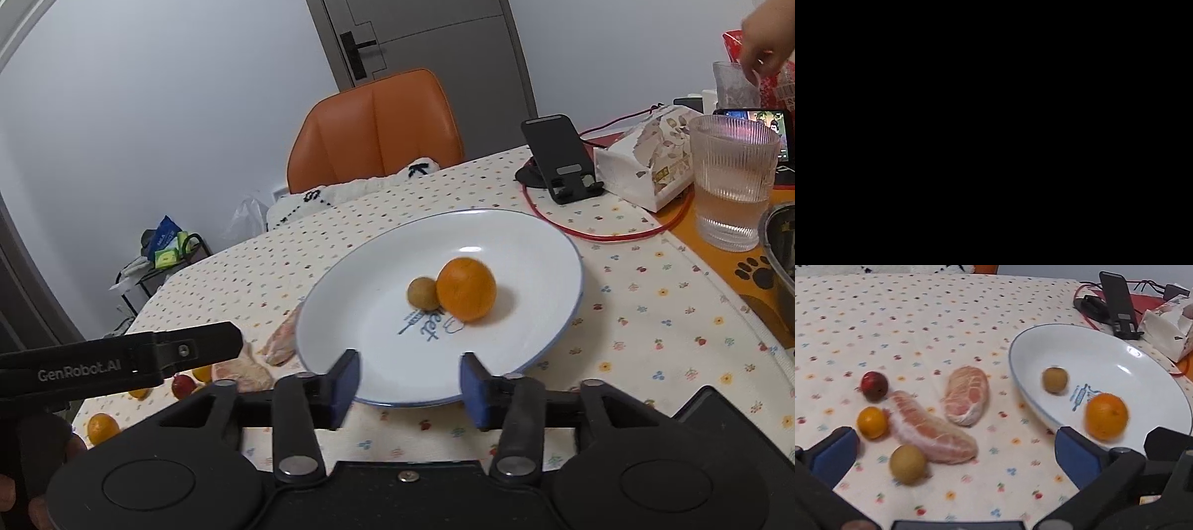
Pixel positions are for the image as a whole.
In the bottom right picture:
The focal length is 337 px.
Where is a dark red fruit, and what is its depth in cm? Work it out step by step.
Pixel: (874, 386)
Edges: (864, 396), (885, 375)
Span in pixels = sqrt((885 - 864)**2 + (396 - 375)**2) = 30 px
True span ~ 2.6 cm
Depth = focal length * true span / span in pixels = 337 * 2.6 / 30 = 29.2 cm
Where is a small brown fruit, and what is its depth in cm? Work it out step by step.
Pixel: (1054, 380)
Edges: (1053, 394), (1056, 367)
Span in pixels = sqrt((1056 - 1053)**2 + (394 - 367)**2) = 27 px
True span ~ 2.8 cm
Depth = focal length * true span / span in pixels = 337 * 2.8 / 27 = 34.9 cm
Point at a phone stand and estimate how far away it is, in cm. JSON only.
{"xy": [1121, 310], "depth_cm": 50.4}
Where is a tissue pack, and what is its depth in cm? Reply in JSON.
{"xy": [1175, 330], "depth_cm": 43.7}
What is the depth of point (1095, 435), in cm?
28.7
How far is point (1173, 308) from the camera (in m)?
0.468
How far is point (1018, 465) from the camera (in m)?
0.259
